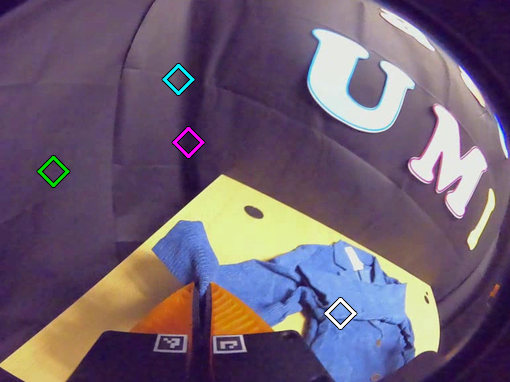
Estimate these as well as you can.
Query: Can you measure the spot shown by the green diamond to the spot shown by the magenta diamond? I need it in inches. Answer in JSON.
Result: {"result_in": 16.3}
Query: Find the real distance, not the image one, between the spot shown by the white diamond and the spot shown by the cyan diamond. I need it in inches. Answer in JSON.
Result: {"result_in": 29.2}
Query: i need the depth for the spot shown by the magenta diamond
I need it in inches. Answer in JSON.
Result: {"result_in": 24.6}
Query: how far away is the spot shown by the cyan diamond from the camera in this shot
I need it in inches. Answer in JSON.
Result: {"result_in": 20.0}
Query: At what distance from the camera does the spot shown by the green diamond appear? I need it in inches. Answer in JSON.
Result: {"result_in": 13.9}
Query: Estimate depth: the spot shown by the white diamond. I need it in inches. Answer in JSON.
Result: {"result_in": 11.7}
